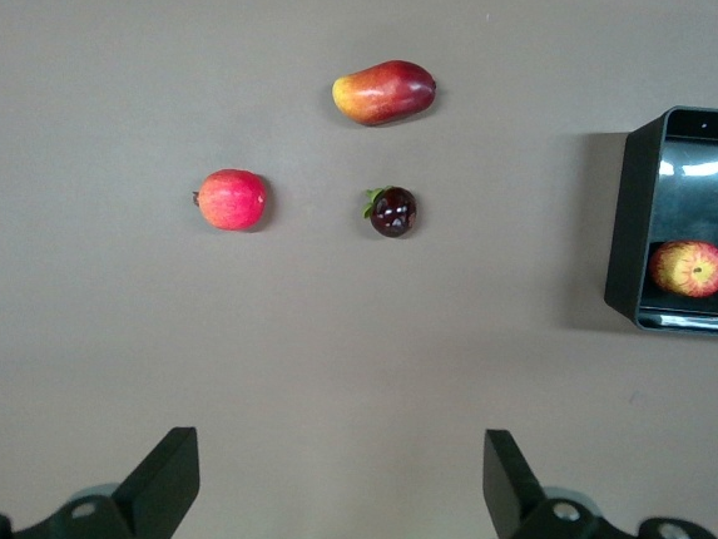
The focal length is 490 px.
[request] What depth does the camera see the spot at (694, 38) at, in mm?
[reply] It's roughly 580 millimetres from the lens.
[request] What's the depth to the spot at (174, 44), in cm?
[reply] About 62.1 centimetres.
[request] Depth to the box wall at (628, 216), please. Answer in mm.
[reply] Estimated at 573 millimetres.
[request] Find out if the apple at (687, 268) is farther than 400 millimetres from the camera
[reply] Yep.
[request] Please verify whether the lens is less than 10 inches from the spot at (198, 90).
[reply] Nope.
